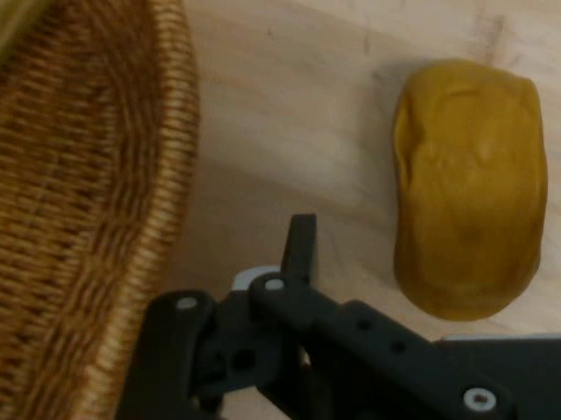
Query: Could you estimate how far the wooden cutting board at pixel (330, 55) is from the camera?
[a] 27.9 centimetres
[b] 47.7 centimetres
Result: a
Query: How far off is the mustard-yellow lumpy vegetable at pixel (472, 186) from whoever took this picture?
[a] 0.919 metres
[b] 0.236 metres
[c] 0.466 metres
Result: b
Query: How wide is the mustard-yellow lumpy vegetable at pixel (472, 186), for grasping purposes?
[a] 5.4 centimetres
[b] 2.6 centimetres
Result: a
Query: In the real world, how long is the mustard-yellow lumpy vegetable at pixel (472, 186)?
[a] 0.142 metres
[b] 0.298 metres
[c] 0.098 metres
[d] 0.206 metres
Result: c
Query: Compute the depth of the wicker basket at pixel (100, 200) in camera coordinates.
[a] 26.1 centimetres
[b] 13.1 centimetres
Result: a
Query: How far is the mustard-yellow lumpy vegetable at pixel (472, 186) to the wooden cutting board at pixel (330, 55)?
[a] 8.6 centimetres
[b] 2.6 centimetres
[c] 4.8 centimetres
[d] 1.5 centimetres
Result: a
